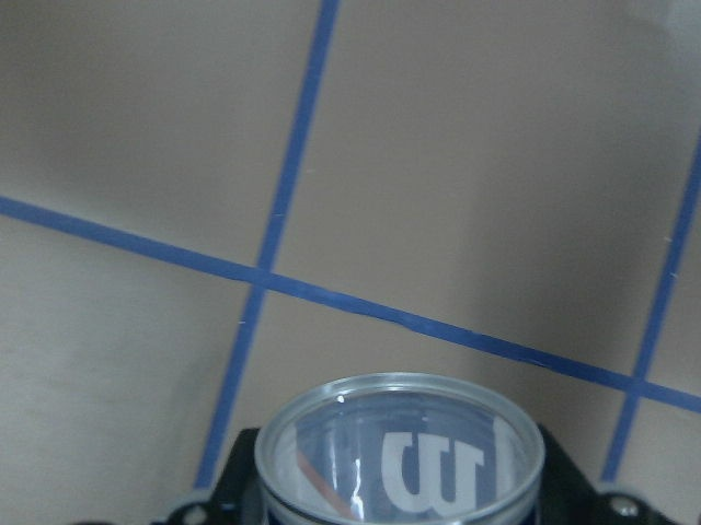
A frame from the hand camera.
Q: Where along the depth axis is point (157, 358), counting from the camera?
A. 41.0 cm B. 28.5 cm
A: B.
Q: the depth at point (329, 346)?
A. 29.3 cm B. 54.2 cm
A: A.
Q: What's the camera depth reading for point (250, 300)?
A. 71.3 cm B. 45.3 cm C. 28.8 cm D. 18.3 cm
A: C.
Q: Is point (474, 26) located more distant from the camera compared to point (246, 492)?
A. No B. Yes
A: B.
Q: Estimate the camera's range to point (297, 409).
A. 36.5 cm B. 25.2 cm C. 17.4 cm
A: B.
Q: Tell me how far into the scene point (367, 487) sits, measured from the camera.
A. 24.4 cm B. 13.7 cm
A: A.
